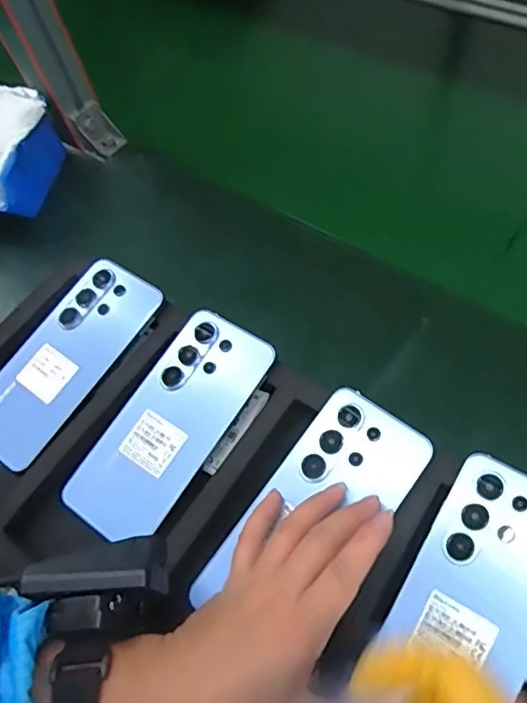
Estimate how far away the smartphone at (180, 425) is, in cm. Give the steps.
Opposite edges: (242, 328), (96, 531)
Actual size parallel to the image plane ≈ 17.8 cm
Size in pixels = √((242 - 96)² + (531 - 328)²) = 250 px
Focal length ≈ 560 px
Distance = focal length · actual size / size in pixels = 560 · 17.8 / 250 = 39.9 cm
